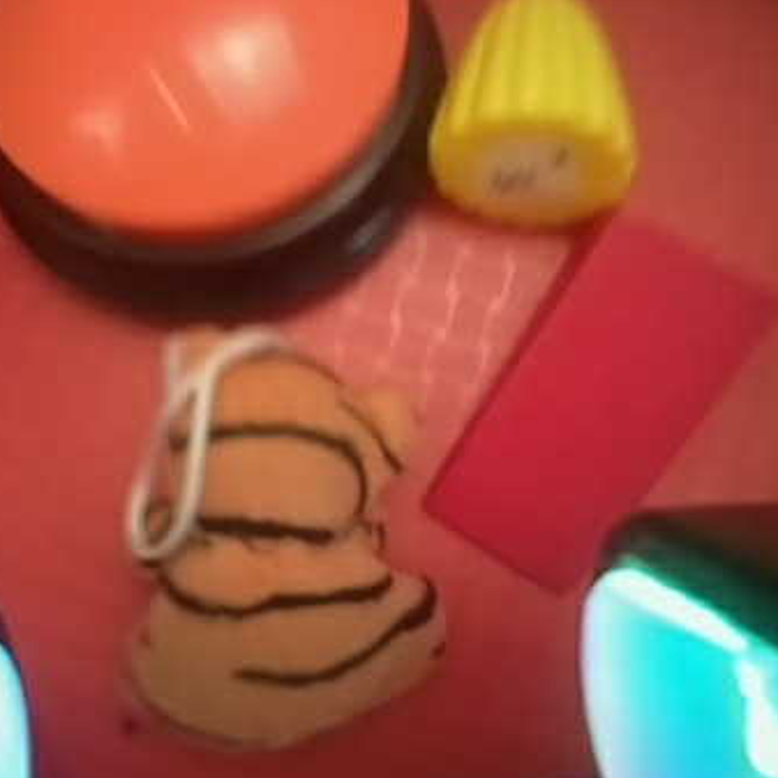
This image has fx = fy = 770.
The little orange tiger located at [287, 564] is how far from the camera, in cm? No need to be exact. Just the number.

11

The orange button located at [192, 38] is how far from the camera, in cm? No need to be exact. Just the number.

11

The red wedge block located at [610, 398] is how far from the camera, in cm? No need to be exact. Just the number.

12

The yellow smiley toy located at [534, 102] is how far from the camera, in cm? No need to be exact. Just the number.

11

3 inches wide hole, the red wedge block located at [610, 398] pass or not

yes

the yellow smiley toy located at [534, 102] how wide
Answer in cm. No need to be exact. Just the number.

3

